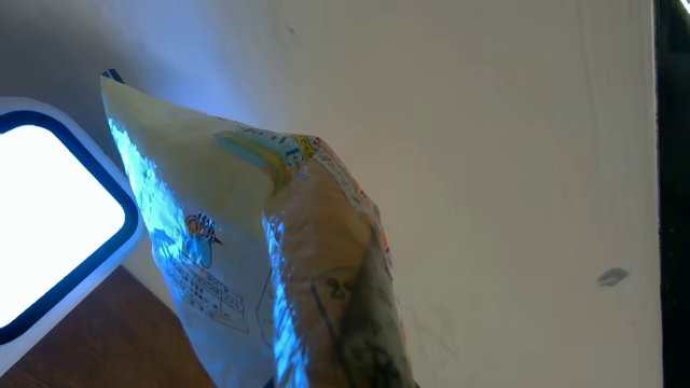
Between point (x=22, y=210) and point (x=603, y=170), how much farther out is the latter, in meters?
0.067 m more distance.

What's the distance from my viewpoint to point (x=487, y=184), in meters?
Around 0.226 m.

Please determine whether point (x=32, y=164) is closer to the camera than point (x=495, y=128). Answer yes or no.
Yes.

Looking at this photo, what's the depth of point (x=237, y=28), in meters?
Point (x=237, y=28) sits about 0.184 m away.

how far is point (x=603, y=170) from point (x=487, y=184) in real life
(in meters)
They're about 0.071 m apart.

